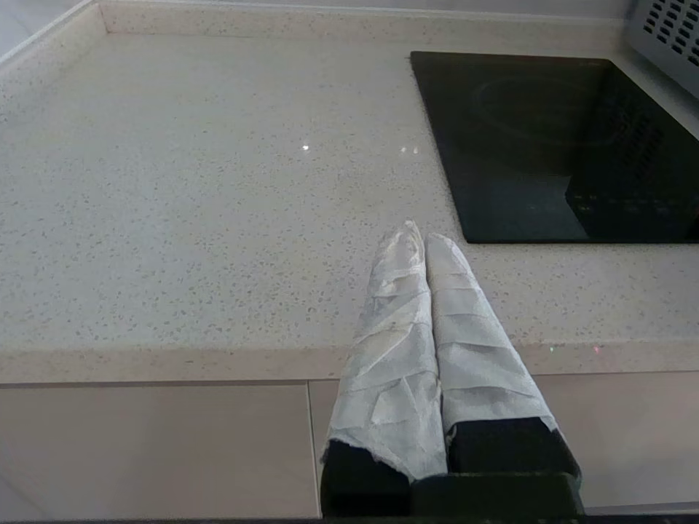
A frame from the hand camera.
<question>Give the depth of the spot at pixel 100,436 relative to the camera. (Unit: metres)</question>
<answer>0.350 meters</answer>
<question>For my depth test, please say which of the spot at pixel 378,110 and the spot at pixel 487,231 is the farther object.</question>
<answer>The spot at pixel 378,110</answer>
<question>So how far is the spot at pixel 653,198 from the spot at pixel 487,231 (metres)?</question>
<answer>0.183 meters</answer>
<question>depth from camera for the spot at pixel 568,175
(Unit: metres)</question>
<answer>0.456 meters</answer>
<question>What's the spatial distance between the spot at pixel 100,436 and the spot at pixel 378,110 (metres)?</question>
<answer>0.424 meters</answer>
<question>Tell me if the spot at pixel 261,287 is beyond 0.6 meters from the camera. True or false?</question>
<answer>False</answer>
